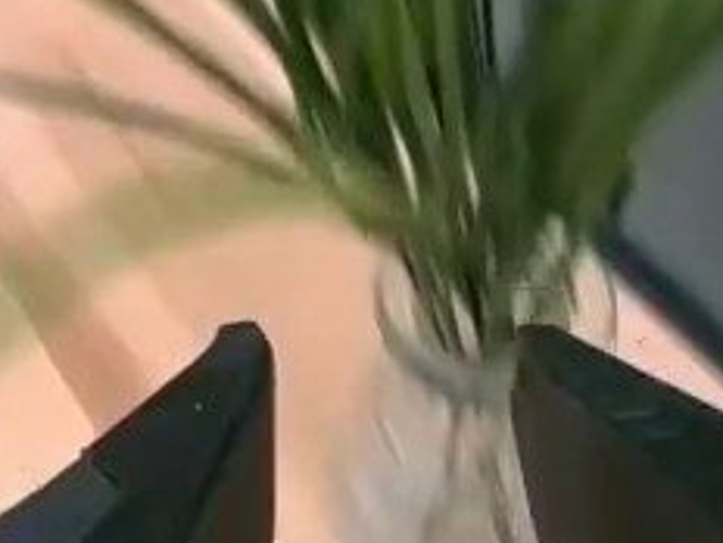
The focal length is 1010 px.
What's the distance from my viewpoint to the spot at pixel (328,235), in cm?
The spot at pixel (328,235) sits about 38.9 cm away.
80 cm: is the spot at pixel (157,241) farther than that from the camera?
No
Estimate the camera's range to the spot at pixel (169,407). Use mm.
Depth: 83 mm.
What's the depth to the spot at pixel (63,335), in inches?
Roughly 14.3 in.
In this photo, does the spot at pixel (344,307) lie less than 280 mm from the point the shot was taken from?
No
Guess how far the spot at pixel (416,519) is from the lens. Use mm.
Estimated at 327 mm.
